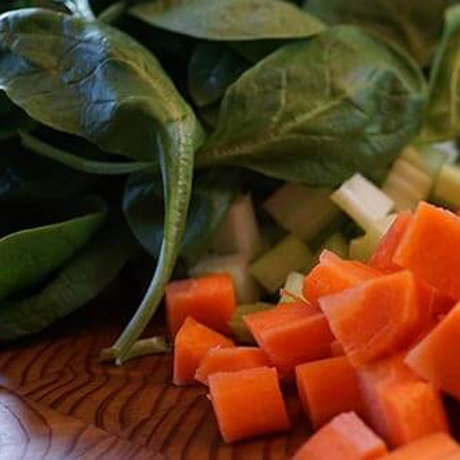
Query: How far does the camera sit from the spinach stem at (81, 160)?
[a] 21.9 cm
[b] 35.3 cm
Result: a
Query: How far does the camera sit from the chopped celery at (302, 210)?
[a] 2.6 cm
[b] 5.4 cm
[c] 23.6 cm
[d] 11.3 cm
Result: c
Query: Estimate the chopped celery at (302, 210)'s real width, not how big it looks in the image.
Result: 0.8 cm
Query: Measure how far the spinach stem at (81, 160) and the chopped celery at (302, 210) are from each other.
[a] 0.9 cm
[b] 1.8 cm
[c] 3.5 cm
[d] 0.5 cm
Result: c
